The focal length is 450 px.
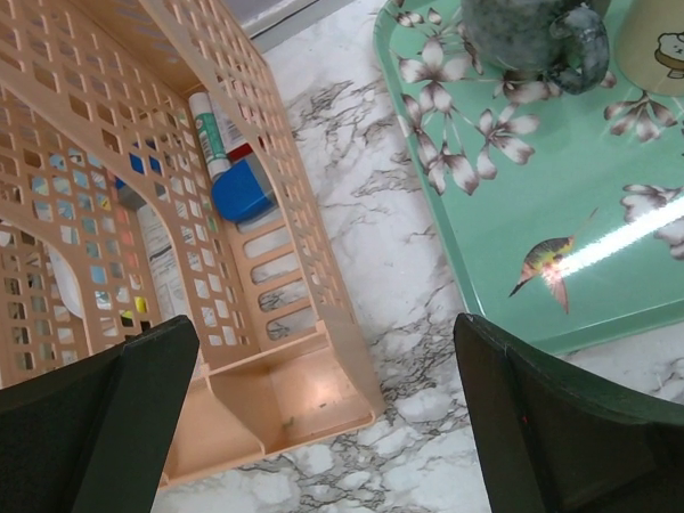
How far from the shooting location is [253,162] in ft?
1.203

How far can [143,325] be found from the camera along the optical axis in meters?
0.373

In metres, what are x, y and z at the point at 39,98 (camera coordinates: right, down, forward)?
(-0.154, -0.080, 0.229)

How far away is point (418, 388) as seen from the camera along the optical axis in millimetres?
325

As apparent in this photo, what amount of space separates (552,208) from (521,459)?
26.2 cm

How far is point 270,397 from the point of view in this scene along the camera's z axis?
0.343m

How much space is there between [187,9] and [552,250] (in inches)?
10.91

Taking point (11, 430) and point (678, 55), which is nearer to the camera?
point (11, 430)

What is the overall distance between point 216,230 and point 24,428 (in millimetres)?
310

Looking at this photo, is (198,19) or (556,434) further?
(198,19)

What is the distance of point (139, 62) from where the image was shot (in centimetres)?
35.3

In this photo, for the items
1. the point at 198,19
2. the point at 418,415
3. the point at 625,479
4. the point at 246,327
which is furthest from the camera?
the point at 246,327

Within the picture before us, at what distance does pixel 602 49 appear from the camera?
0.257 meters

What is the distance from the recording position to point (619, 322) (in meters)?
0.291

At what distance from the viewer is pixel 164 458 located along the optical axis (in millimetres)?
122

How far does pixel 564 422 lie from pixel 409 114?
316 mm

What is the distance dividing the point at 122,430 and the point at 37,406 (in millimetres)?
28

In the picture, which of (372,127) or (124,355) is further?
(372,127)

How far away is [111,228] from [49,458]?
13.31 inches

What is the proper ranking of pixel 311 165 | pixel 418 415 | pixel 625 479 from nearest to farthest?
1. pixel 625 479
2. pixel 418 415
3. pixel 311 165

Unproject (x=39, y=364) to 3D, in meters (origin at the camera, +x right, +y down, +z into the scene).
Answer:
(-0.241, 0.086, 0.352)

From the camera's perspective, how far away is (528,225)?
12.61 inches

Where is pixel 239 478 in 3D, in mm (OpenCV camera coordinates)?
(-81, 176, 348)
